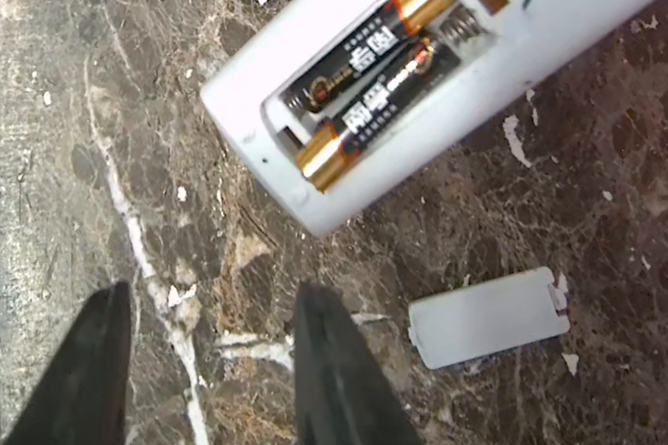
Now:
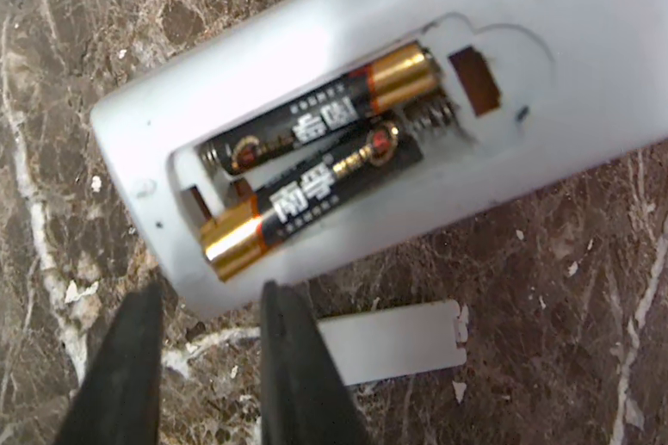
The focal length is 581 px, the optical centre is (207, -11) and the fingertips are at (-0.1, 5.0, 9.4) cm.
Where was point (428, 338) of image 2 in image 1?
[525, 308]
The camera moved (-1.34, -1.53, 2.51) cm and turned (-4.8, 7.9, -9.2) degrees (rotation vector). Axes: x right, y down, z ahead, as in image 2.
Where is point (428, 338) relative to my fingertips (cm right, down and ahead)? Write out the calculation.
Match in image 1: (525, 308)
Lens distortion: small
Without the rotation = (525, 308) rotated by (4.8, -7.9, 9.2) degrees = (372, 268)
Shift in y = 268 - 338 = -70 px
Pixels from centre = 268 - (-11) = 279 px
Depth = (focal length · move down - pixels from centre · move ahead) / shift = (581 · (-1.53) - 279 · 2.51) / (-70) = (-888.93 - 700.29) / (-70) = -1589.22 / (-70) = 22.7 cm
Right of the camera ≈ 8.7 cm
Down from the camera ≈ 12.8 cm
From the fingertips = (right, down, depth) - fingertips = (8.7, 12.8, 22.7) - (-0.1, 5.0, 9.4) = (8.8, 7.8, 13.3) cm
Would closing now pinch that exact spot? no
